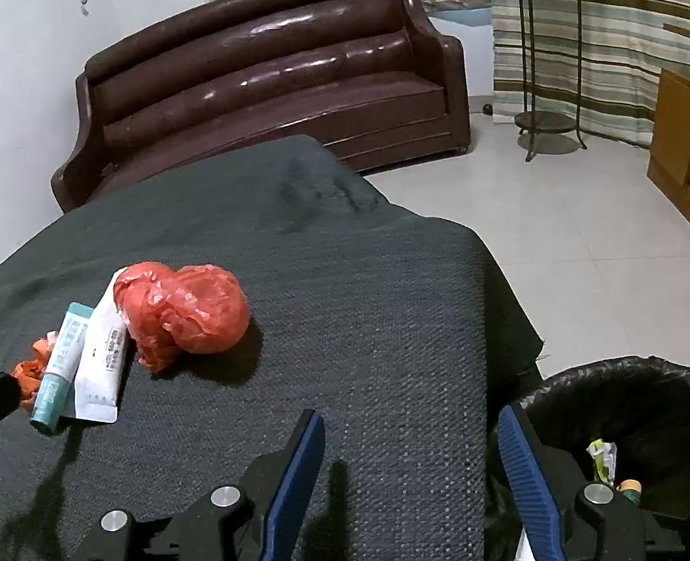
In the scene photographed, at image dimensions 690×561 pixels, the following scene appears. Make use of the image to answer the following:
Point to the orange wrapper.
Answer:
(30, 366)

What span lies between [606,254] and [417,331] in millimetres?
1113

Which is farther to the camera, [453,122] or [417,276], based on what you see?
[453,122]

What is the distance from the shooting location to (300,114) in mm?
1552

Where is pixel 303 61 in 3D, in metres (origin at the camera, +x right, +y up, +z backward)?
(-0.244, 1.086, -1.782)

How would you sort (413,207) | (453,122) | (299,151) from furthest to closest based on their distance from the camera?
1. (453,122)
2. (413,207)
3. (299,151)

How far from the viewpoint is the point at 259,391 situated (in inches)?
6.59

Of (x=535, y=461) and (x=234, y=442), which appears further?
(x=234, y=442)

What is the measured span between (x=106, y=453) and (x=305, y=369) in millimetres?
114

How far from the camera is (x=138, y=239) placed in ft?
1.254

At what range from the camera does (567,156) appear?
4.919 feet

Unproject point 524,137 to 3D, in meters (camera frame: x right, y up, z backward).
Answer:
(0.803, 0.681, -1.641)

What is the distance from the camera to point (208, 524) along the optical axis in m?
0.062

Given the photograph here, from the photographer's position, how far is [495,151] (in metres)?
1.644

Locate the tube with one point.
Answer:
[62, 355]

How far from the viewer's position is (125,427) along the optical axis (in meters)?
0.171

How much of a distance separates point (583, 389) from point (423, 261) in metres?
0.156

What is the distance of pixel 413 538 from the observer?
103mm

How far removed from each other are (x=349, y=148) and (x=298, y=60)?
0.646 meters
